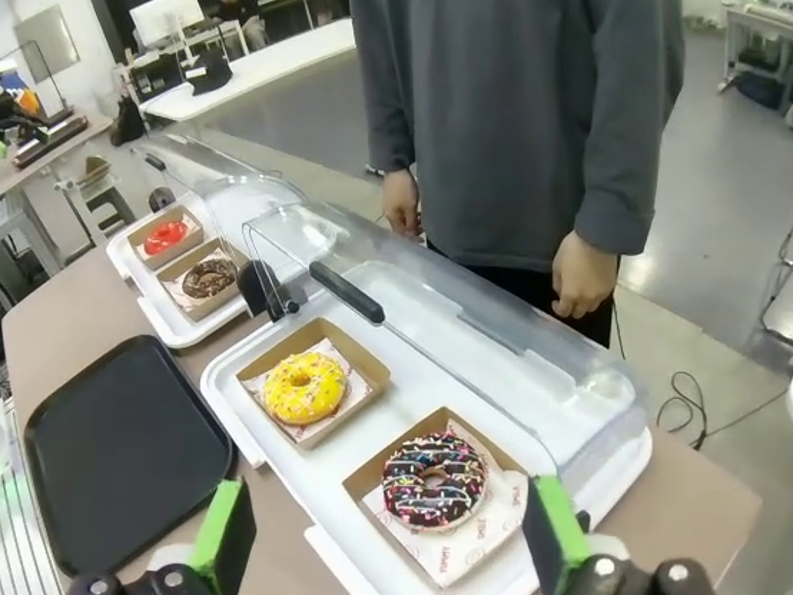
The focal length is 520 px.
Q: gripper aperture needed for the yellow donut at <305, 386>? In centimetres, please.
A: 9.4cm
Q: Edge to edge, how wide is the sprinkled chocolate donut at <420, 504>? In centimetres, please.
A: 9.1cm
